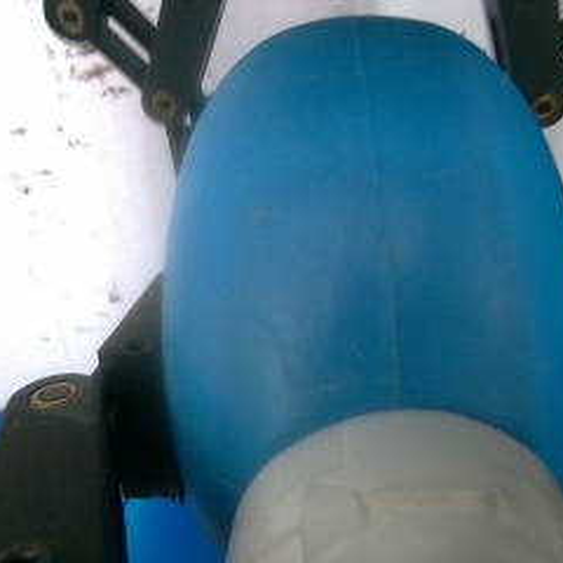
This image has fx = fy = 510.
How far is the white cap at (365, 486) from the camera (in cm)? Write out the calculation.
True span: about 3.3 cm
Opposite edges: (249, 486), (557, 486)
Span in the image = 557 - 249 = 308 px
Distance from the camera = focal length * true span / span in the image = 510 * 3.3 / 308 = 5.5 cm
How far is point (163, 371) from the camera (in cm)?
7.6
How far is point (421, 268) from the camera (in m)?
0.064
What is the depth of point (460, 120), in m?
0.069
